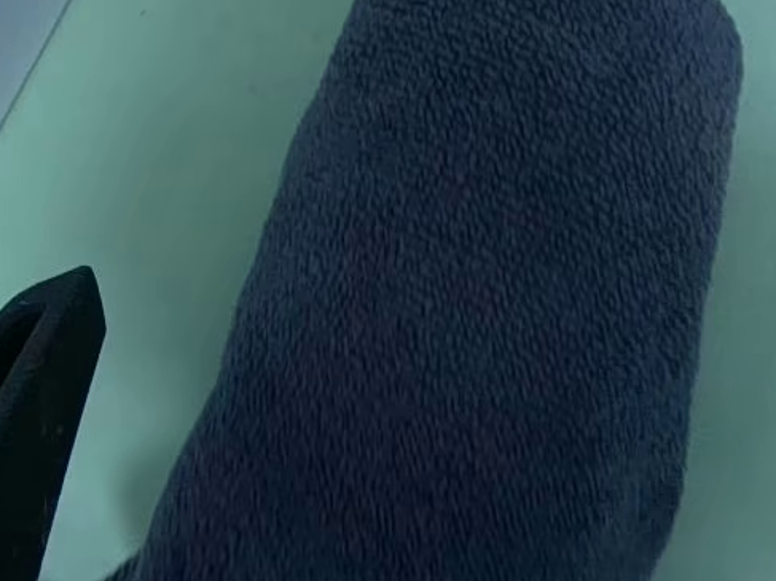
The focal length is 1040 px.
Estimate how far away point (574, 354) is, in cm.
12.5
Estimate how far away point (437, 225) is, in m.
0.126
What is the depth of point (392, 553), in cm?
12.6
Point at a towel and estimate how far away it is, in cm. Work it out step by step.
Location: (459, 405)
Opposite edges: (236, 311), (675, 519)
Apparent size = sqrt((675 - 236)^2 + (519 - 311)^2) = 486 px
True size ≈ 6.4 cm
Depth = focal length * true size / apparent size = 1040 * 6.4 / 486 = 13.7 cm
